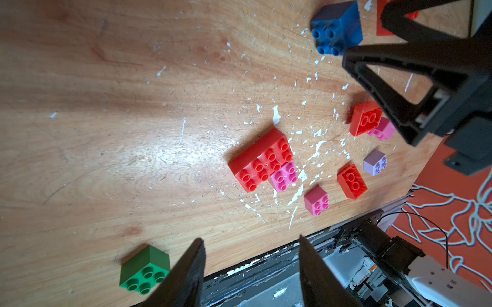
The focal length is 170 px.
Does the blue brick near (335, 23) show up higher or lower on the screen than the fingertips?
Higher.
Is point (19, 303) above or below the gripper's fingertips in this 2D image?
Below.
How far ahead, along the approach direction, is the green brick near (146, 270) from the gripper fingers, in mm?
34 millimeters.
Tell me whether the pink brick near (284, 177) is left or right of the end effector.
Right.
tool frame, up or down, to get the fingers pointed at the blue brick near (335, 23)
Up.
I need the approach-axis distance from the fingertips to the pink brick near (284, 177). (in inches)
4.0 inches.
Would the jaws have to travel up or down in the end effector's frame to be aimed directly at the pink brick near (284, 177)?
Down.
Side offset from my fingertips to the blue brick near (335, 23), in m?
Right 0.069 meters.
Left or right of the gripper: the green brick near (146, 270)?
Left.
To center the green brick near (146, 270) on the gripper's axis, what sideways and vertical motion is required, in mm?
Left 97 millimeters, down 82 millimeters.
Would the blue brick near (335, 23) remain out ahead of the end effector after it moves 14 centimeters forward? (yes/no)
No.
